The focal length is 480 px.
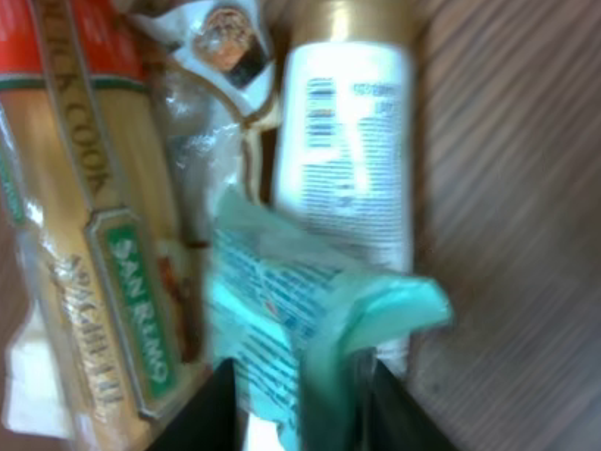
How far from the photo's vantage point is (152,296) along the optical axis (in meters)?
0.190

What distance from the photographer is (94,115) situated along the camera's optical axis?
184mm

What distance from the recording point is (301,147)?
0.607 feet

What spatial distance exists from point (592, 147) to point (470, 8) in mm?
78

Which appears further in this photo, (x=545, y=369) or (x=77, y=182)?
(x=545, y=369)

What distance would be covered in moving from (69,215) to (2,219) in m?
0.167

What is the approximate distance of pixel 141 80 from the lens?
213mm

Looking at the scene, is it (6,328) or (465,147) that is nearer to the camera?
(465,147)

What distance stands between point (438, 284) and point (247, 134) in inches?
4.40

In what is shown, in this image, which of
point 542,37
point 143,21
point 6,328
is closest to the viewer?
point 542,37

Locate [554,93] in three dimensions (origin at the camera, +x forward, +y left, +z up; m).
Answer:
(0.194, -0.105, 0.055)

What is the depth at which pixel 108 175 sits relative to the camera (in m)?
0.183

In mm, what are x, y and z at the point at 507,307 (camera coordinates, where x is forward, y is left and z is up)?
(203, -88, -35)

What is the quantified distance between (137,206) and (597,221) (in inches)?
7.30

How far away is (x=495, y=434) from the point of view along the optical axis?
207mm

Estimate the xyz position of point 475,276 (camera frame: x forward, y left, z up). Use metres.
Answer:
(0.207, -0.076, -0.022)

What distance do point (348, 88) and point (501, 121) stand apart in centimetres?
7.2

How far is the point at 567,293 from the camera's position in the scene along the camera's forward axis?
0.195 meters

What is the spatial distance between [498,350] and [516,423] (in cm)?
3.2

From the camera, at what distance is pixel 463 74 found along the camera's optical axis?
206 millimetres

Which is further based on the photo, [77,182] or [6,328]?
[6,328]

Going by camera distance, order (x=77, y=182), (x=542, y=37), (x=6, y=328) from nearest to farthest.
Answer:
(x=77, y=182), (x=542, y=37), (x=6, y=328)

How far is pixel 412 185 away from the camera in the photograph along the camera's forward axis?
214 mm
